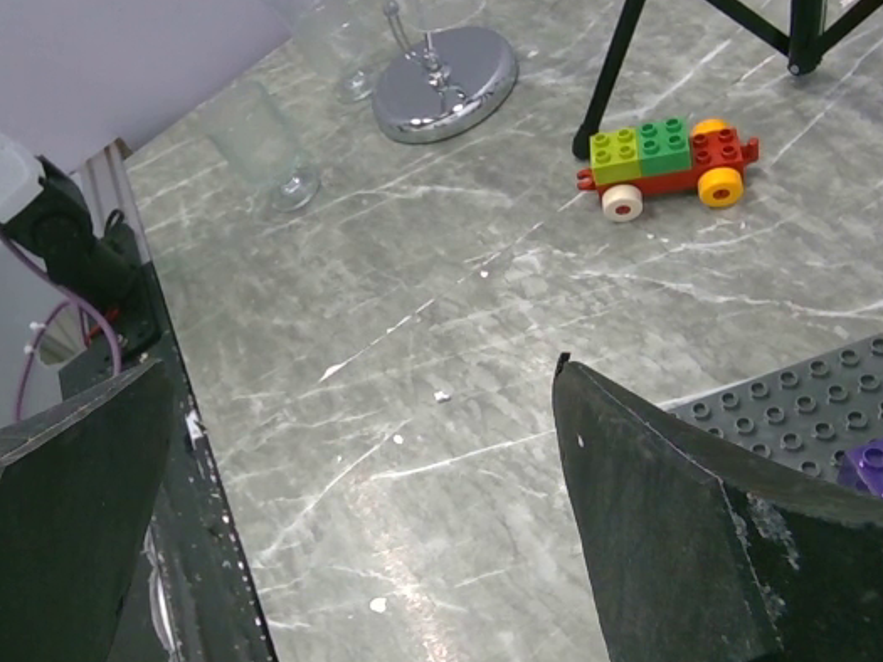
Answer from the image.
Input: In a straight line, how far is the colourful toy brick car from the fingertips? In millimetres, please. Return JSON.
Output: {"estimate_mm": 367}
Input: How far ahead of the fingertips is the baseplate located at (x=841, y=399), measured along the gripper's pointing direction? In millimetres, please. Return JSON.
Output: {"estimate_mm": 96}
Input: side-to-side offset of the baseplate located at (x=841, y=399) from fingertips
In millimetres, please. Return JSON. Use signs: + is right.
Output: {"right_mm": 240}
